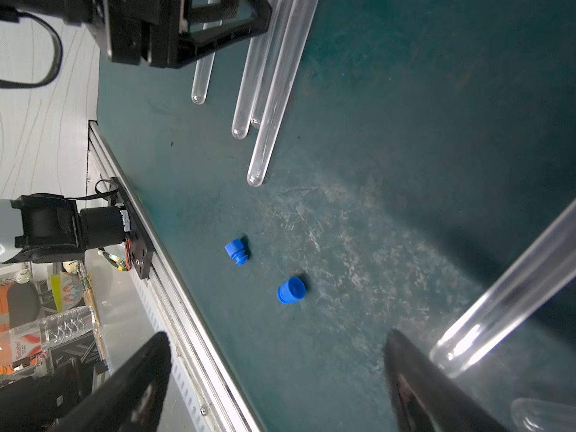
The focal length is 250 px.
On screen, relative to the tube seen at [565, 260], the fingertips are lower.
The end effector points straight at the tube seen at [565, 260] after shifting 0.12 metres right and 0.03 metres up.
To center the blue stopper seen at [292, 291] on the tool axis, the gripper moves 0.01 metres right and 0.04 metres down.
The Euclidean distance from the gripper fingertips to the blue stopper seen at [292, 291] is 0.09 metres.
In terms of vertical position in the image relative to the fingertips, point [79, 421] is further down.
